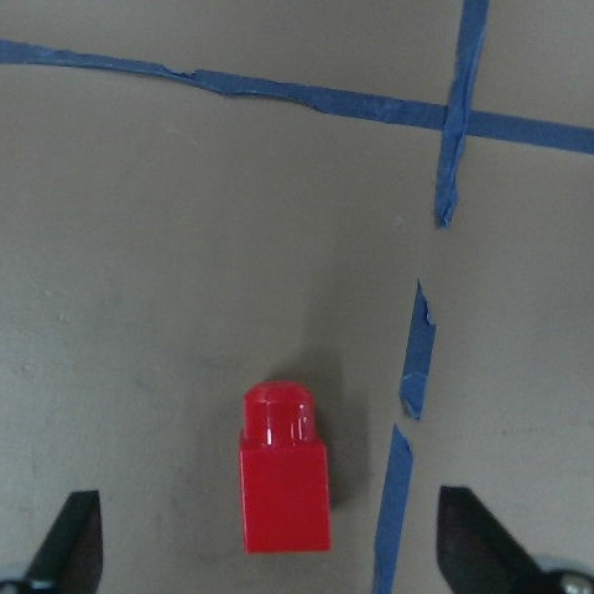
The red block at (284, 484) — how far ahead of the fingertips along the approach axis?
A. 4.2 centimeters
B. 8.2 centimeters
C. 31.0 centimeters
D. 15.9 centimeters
A
